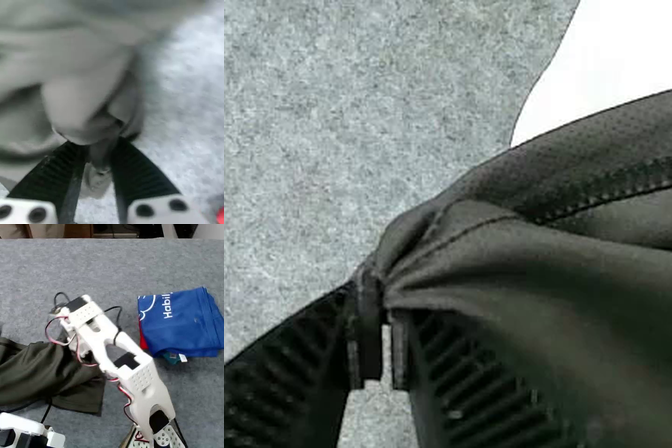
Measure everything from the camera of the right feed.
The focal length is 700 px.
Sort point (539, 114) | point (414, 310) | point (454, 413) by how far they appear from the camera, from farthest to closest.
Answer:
1. point (539, 114)
2. point (414, 310)
3. point (454, 413)

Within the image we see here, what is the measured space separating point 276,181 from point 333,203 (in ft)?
0.08

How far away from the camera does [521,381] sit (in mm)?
101

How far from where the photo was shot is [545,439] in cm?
9.1

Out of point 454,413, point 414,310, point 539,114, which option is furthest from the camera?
point 539,114

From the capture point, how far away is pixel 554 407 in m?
0.10

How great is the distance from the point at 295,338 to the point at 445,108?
0.14m

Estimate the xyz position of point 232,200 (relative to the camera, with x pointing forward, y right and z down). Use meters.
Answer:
(0.258, -0.081, -0.009)

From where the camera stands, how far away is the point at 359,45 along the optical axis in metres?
0.24

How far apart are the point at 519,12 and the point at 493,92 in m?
0.03

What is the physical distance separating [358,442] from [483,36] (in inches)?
5.61

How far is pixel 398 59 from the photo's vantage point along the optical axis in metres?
0.24

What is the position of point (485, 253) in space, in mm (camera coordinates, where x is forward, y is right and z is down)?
(136, 7, 6)

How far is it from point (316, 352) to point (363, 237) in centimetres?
13.5

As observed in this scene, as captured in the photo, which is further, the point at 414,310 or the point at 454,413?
the point at 414,310

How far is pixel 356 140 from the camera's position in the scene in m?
0.24

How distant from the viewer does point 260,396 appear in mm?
99

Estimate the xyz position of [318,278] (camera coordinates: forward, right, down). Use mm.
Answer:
(247, -46, 19)

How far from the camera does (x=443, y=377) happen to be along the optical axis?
0.339ft

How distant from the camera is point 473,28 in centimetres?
23.4

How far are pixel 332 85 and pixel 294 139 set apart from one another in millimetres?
24

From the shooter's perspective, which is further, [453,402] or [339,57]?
[339,57]
